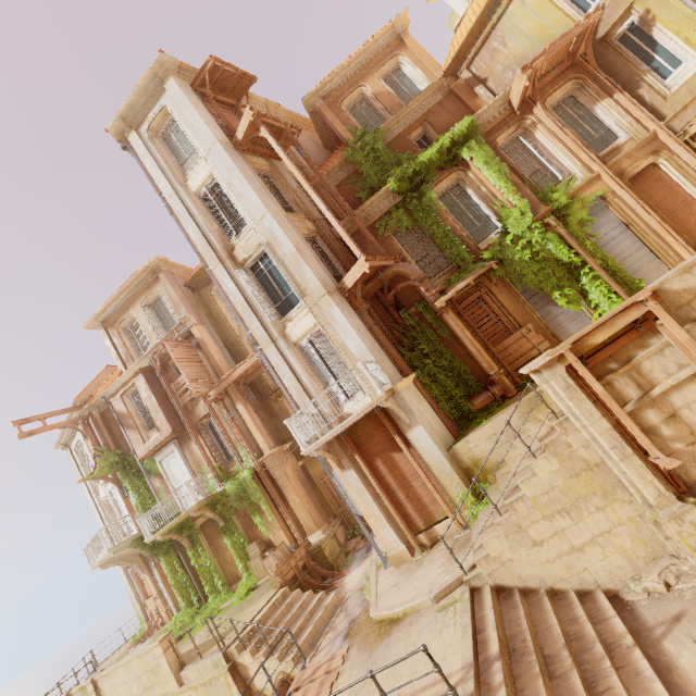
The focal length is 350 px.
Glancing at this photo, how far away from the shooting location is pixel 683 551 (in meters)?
6.62

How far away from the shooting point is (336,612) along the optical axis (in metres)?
11.0

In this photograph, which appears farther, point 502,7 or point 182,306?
point 182,306

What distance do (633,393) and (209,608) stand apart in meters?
19.3

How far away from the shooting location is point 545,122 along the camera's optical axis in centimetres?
1294

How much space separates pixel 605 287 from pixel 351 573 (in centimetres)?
1371

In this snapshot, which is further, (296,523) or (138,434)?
(138,434)

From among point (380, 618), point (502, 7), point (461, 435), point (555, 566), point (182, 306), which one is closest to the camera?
point (555, 566)

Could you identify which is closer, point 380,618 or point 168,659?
point 380,618

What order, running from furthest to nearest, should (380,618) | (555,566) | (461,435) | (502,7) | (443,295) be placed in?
1. (502,7)
2. (443,295)
3. (461,435)
4. (380,618)
5. (555,566)

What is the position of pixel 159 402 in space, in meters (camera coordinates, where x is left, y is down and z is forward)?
(10.03, 2.92, 18.50)

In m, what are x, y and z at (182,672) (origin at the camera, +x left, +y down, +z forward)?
(5.37, 10.52, 11.27)

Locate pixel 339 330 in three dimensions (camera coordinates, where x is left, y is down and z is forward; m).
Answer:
(0.27, -0.60, 11.64)

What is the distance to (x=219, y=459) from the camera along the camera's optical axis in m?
18.0

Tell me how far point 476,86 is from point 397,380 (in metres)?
14.0

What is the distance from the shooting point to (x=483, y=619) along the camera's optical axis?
271 inches

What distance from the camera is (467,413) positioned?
11.7 m

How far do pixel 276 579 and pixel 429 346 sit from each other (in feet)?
36.5

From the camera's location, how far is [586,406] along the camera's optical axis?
23.5 feet

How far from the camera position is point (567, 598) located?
7148 millimetres

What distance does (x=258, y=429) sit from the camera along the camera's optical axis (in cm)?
1702

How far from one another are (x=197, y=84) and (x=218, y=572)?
22394mm

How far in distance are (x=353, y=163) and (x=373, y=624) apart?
1770 centimetres
